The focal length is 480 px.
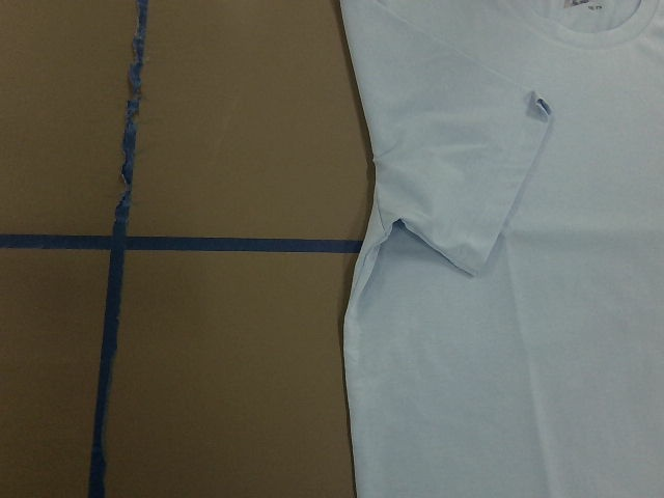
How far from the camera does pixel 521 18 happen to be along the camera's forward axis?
0.45 meters

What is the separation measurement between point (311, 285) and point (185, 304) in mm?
90

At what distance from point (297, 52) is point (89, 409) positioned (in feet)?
1.02

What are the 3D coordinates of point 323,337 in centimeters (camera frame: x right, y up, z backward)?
(-0.7, -6.2, -34.6)

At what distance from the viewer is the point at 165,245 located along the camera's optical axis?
13.69 inches

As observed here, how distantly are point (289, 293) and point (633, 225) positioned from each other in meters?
0.29

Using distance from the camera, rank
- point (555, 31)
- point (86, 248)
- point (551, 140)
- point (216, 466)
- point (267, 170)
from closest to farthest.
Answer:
point (216, 466), point (86, 248), point (267, 170), point (551, 140), point (555, 31)

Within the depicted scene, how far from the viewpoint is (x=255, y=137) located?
0.38 metres

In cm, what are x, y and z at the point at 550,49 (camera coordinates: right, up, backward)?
(20.0, 18.6, -44.3)

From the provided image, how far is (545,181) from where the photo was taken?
15.81 inches

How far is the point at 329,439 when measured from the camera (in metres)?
0.33

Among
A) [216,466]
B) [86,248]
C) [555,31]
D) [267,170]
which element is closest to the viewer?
[216,466]

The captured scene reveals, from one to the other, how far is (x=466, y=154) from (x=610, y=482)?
0.27m

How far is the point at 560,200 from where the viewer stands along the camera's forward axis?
397 mm

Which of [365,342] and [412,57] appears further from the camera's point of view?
[412,57]

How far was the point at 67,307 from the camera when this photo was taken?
0.33 m

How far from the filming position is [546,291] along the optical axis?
37.6cm

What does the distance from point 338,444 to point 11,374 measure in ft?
0.72

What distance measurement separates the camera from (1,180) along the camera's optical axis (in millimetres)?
344

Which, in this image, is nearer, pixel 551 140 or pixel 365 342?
pixel 365 342

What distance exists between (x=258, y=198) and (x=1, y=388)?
211 mm

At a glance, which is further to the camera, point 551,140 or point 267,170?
point 551,140

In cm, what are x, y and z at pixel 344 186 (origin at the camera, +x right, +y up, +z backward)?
(1.0, 5.2, -38.0)
